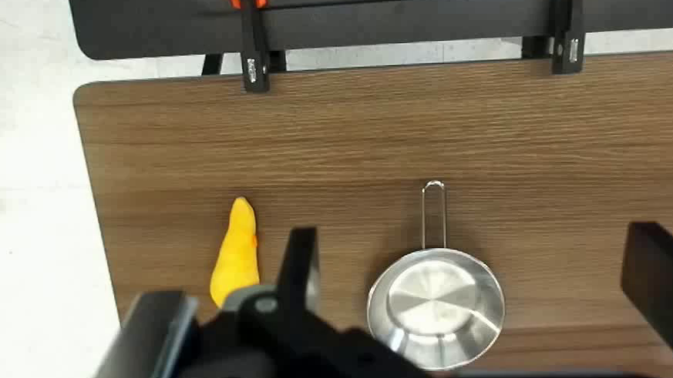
How far do you reckon the point at x=631, y=214 is from the table at x=361, y=142?
A. 443 millimeters
B. 276 millimeters
B
What's the as-the-crow-flies distance from the pan at x=436, y=306 to the point at x=213, y=326?
A. 900 millimeters
B. 143 millimeters
C. 265 millimeters
D. 488 millimeters
D
Could you estimate how far the point at x=478, y=191 is from the camera?
A. 543 millimeters
B. 343 millimeters
A
How much deeper does the point at x=96, y=239 sit in the image than the point at x=164, y=272?
A. 395 millimeters
B. 795 millimeters
B
depth from camera for the pan at x=436, y=306
A. 80 millimeters
B. 154 millimeters
C. 299 millimeters
D. 580 millimeters
D
Find the depth of the table at x=361, y=142.
A. 226 millimeters
B. 533 millimeters
C. 147 millimeters
D. 347 millimeters
B
How far is the point at x=3, y=12 from me, looking through this camera?
A. 1222 millimeters
B. 2602 millimeters
A
